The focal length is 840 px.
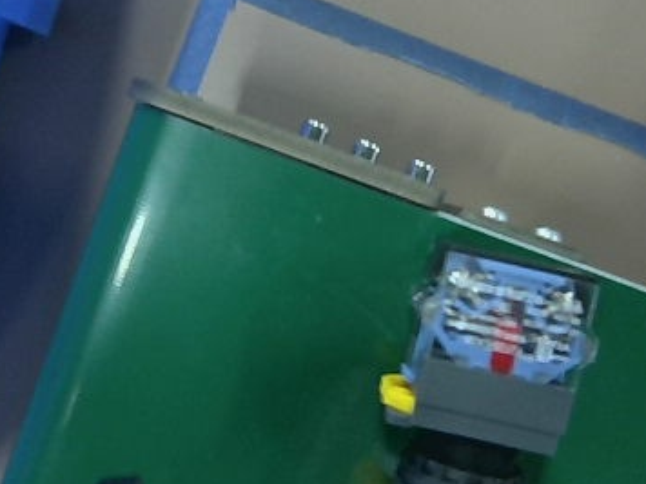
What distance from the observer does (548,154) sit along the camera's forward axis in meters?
0.273

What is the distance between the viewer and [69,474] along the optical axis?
208 mm

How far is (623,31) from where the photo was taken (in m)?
0.270

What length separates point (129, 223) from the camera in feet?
0.665

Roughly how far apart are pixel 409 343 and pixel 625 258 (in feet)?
0.353

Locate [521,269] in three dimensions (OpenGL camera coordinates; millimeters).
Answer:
(47, -6, -201)

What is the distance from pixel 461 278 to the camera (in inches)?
7.93

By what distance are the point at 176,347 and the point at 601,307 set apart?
0.338 feet

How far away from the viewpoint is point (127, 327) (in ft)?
0.671

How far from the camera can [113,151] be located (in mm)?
272

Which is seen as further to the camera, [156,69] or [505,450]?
[156,69]

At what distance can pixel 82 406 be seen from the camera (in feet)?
0.677

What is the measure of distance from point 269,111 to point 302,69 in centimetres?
1.7

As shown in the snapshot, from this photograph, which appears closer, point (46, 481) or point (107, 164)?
point (46, 481)

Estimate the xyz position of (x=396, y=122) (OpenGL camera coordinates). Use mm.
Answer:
(24, 39, -272)

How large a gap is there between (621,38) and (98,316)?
18.5 centimetres

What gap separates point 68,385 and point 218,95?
0.355 feet

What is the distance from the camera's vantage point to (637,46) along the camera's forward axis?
10.64 inches

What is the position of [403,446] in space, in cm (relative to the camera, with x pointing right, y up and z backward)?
(2.0, -5.0, -20.8)

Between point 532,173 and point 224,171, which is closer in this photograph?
point 224,171
